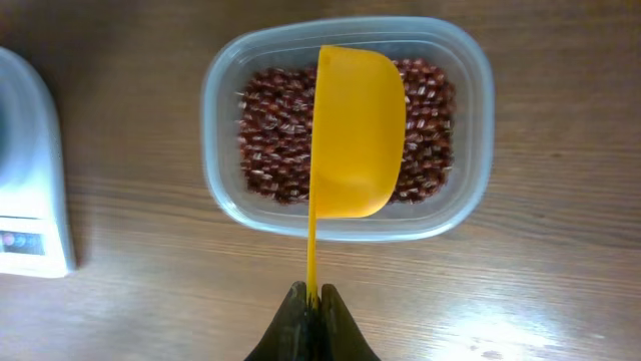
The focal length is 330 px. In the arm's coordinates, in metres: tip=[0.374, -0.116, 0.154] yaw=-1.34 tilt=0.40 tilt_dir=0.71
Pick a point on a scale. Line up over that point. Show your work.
Scale: pixel (36, 250)
Spot straight below the gripper: (348, 229)
Offset right in the picture ≈ -0.310 m
Offset up in the picture ≈ -0.051 m
Picture right, in the arm's axes = (cos(yaw), sin(yaw)) = (cos(-1.34), sin(-1.34)) = (0.229, -0.973)
Picture up, in the arm's axes = (-sin(yaw), cos(yaw)) = (0.973, 0.229)
Move = offset right · picture right + offset up · picture up = -0.310 · (0.229, -0.973) + (-0.051) · (0.973, 0.229) = (-0.121, 0.290) m
New position = tip + move = (0.374, -0.116) + (-0.121, 0.290) = (0.253, 0.174) m
Distance to move = √((-0.121)² + 0.290²) = 0.314 m
Already lined up (within 0.02 m)? 0.314 ≥ 0.02, so no
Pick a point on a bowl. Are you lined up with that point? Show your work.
Bowl: pixel (283, 46)
Spot straight below the gripper: (348, 229)
Offset right in the picture ≈ -0.039 m
Offset up in the picture ≈ 0.104 m
Picture right, in the arm's axes = (cos(yaw), sin(yaw)) = (cos(-1.34), sin(-1.34)) = (0.229, -0.973)
Picture up, in the arm's axes = (-sin(yaw), cos(yaw)) = (0.973, 0.229)
Move = offset right · picture right + offset up · picture up = -0.039 · (0.229, -0.973) + 0.104 · (0.973, 0.229) = (0.092, 0.062) m
New position = tip + move = (0.374, -0.116) + (0.092, 0.062) = (0.466, -0.054) m
Distance to move = √(0.092² + 0.062²) = 0.111 m
Lined up (within 0.02 m)? 0.111 ≥ 0.02, so no
